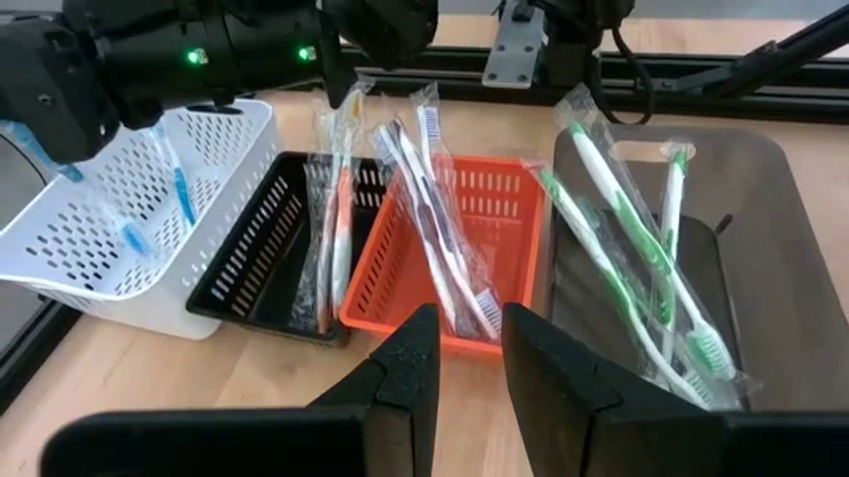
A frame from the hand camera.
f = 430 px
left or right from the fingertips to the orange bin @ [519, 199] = right
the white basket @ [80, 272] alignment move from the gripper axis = left 295 millimetres / down 86 millimetres
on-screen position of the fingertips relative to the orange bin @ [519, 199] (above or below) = below
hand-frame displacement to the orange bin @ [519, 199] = right 60 millimetres / down 27 millimetres / forward 228 millimetres
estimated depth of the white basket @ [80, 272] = 347 millimetres
